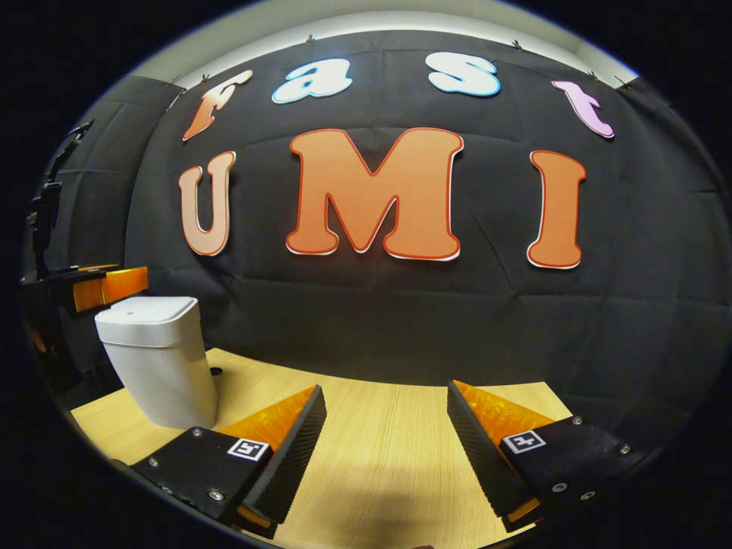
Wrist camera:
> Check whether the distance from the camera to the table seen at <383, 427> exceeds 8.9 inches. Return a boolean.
true
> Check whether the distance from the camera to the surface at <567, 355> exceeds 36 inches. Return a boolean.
false
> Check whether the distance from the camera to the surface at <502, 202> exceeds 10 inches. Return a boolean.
true
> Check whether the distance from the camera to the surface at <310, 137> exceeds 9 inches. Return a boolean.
true
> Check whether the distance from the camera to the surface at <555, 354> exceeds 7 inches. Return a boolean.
true
